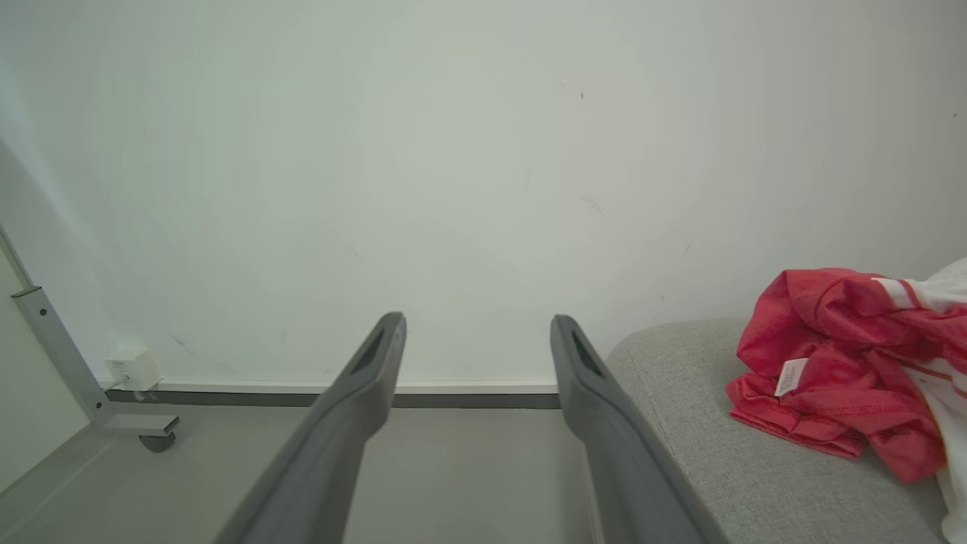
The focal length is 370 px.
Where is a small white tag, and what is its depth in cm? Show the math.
Position in the image: (794, 365)
Opposite edges: (782, 395), (797, 359)
Size in the image = sqrt((797 - 782)^2 + (395 - 359)^2) = 39 px
Real size ≈ 2.8 cm
Depth = focal length * real size / size in the image = 370 * 2.8 / 39 = 26.6 cm
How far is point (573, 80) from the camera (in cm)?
53.0
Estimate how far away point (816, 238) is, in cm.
58.8
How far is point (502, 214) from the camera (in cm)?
62.6
